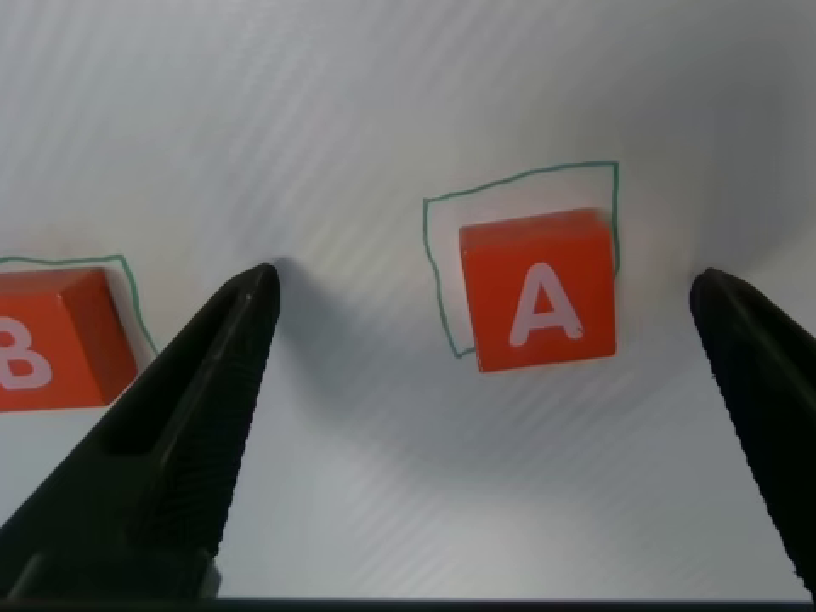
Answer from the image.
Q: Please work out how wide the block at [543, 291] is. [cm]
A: 2.9 cm
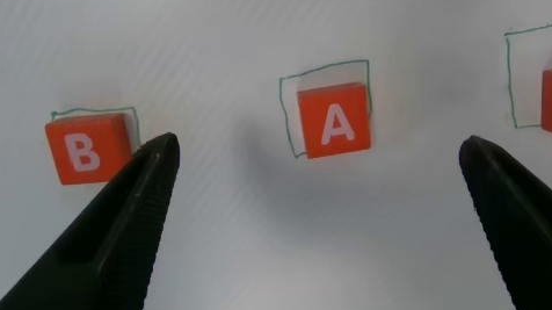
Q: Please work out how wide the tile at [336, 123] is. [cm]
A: 2.9 cm
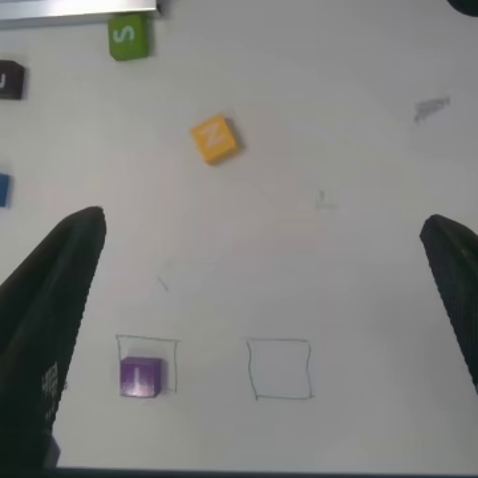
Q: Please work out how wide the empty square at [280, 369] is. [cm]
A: 4.8 cm
